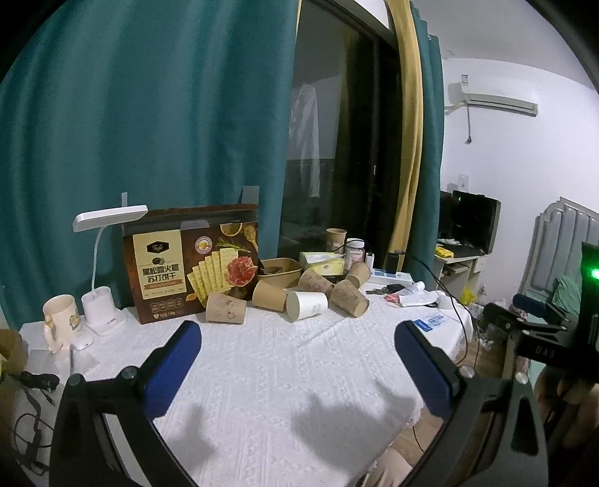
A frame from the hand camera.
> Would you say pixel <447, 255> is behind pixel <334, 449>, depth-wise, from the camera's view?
Yes.
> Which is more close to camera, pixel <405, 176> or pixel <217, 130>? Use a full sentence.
Between pixel <405, 176> and pixel <217, 130>, the lens is nearest to pixel <217, 130>.
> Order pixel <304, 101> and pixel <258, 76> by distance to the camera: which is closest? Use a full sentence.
Measured from the camera, the closer of pixel <304, 101> and pixel <258, 76> is pixel <258, 76>.
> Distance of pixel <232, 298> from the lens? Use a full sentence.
Seen from the camera, pixel <232, 298> lies at a depth of 51.4 cm.
